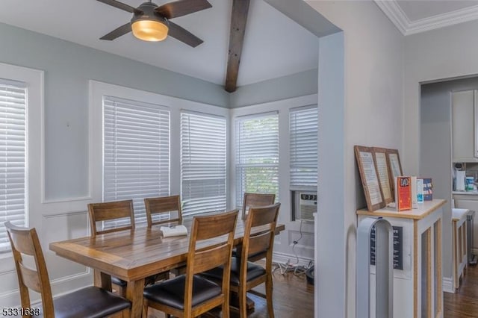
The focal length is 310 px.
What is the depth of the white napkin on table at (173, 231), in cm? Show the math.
Edges: (161, 232), (187, 230)
True size ~ 20.9 cm
Apparent size = sqrt((187 - 161)**2 + (232 - 230)**2) = 26 px
Depth = focal length * true size / apparent size = 310 * 20.9 / 26 = 249.2 cm
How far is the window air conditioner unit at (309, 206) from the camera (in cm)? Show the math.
Edges: (308, 193), (308, 220)
True size ~ 36.4 cm
Apparent size = 220 - 193 = 27 px
Depth = focal length * true size / apparent size = 310 * 36.4 / 27 = 417.9 cm
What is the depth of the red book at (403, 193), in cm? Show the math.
Edges: (403, 176), (404, 211)
True size ~ 23.7 cm
Apparent size = sqrt((404 - 403)**2 + (211 - 176)**2) = 35 px
Depth = focal length * true size / apparent size = 310 * 23.7 / 35 = 209.9 cm
